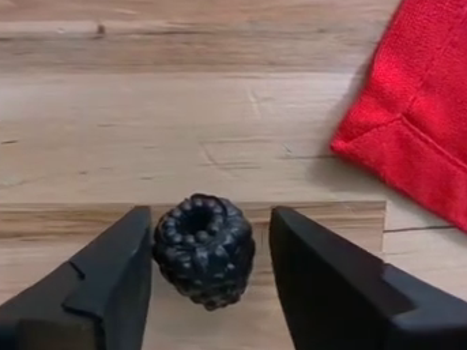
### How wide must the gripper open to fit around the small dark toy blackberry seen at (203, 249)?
2.5cm

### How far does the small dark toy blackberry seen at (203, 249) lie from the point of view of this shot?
9.8cm

